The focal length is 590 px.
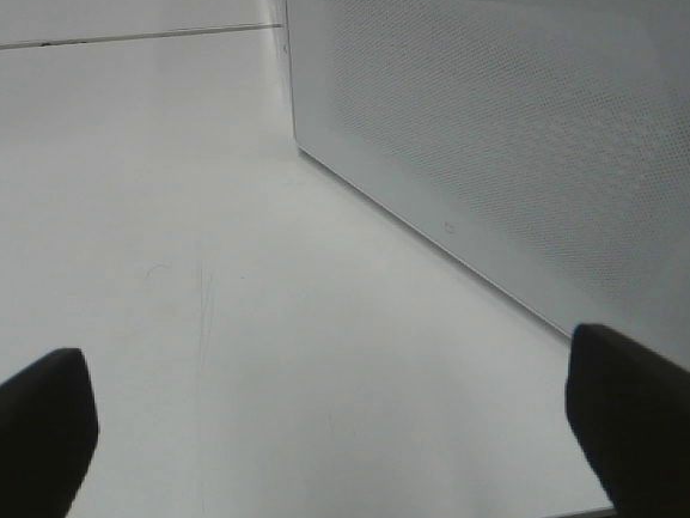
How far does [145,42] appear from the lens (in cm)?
66.0

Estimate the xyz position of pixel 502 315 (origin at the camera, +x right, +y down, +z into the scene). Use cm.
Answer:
(11.3, 4.0, 42.9)

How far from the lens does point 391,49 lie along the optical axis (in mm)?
373

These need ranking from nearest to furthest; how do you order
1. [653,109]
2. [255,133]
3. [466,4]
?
[653,109], [466,4], [255,133]

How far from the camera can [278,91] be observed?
1.972 ft

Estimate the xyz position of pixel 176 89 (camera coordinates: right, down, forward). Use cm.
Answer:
(-17.5, -17.6, 60.3)

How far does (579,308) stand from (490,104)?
0.469ft

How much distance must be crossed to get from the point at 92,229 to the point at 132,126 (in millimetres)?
133

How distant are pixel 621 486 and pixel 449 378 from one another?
0.294 metres

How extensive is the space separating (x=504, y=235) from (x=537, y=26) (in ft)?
0.479

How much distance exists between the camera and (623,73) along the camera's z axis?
10.60 inches

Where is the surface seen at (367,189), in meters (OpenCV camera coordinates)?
(0.019, -0.058, 0.492)

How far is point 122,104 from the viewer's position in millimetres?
588

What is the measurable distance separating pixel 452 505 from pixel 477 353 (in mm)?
102

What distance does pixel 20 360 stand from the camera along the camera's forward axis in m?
0.406

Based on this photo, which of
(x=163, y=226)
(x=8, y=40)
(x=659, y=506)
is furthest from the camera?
(x=8, y=40)

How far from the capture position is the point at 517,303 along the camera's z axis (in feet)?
1.435

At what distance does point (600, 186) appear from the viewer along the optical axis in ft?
1.030

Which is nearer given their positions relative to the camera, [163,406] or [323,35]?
[163,406]

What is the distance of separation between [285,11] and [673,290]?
0.318 meters

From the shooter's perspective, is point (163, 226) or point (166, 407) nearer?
point (166, 407)

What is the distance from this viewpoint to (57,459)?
10.7cm

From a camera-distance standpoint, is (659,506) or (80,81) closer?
(659,506)
